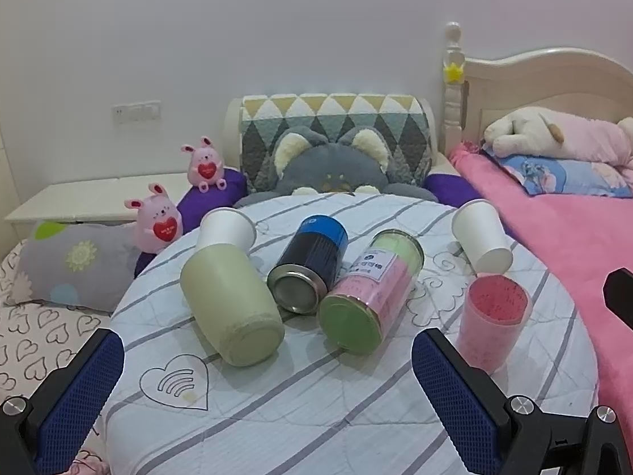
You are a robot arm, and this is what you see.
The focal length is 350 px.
Query: Suppose a haze effect is added that grows stronger toward the top of the picture; which of the pale green cup at pixel (230,301) or the white paper cup at pixel (476,222) looks hazier?
Result: the white paper cup
Query: To line the white paper cup at pixel (476,222) up horizontally with the pale green cup at pixel (230,301) in the image, which way should it not slide, right or left?
Result: right
Query: From the camera's view, would pushing the pink cup at pixel (498,304) on its right side make it slide toward the blue-capped dark can at pixel (306,270)?
Result: yes
Query: Would a person facing the camera see the pink-labelled can at pixel (356,317) to the left of the pale green cup at pixel (230,301)?
Result: yes
Query: To move the pink cup at pixel (498,304) closer to the middle of the picture, which way would it have to go, left or right?
Result: left
